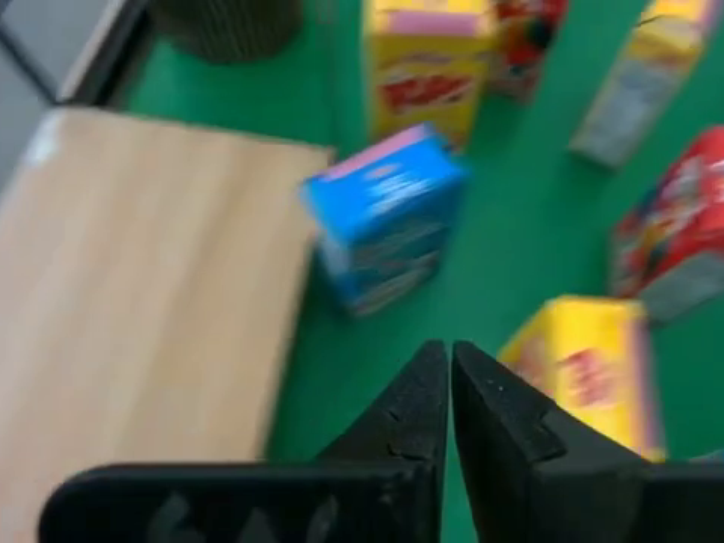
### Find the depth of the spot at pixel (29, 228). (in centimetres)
31.3

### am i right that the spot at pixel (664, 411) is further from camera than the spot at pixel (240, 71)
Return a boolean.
False

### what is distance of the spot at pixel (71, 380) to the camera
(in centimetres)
27.6

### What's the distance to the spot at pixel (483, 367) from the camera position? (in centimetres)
8.9

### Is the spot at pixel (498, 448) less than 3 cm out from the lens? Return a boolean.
False

